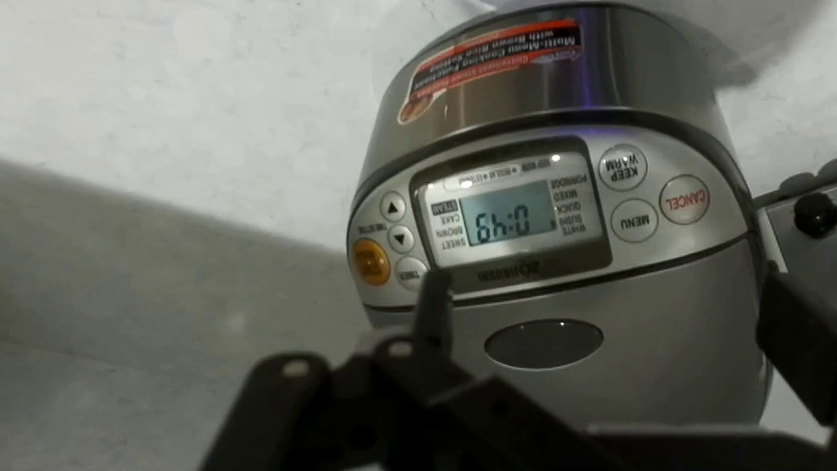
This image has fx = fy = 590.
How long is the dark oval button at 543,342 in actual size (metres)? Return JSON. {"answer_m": 0.057}
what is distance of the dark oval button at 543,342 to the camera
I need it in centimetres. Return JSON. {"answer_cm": 28.8}
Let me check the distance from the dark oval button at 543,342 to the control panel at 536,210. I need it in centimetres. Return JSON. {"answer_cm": 6.7}
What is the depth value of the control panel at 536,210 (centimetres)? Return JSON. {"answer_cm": 26.7}
